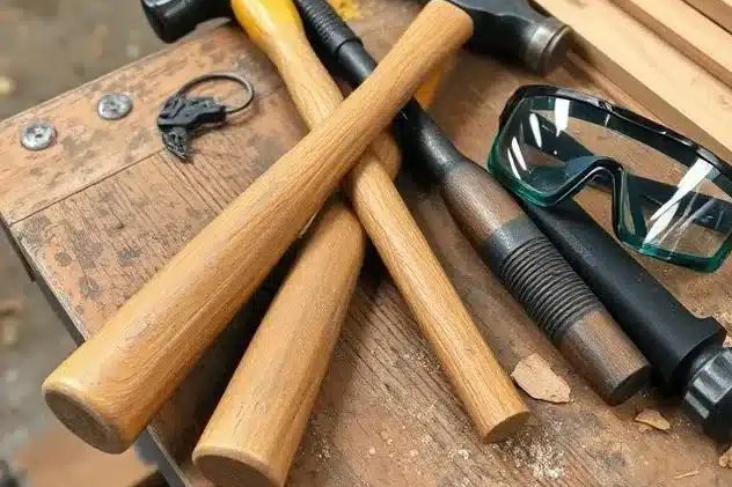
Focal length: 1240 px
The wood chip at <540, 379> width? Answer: Maybe 1.7 cm.
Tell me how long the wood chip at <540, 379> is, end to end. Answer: Estimated 3.0 cm.
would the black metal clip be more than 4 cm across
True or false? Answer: False.
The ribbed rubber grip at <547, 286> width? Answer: The ribbed rubber grip at <547, 286>: about 3.0 cm.
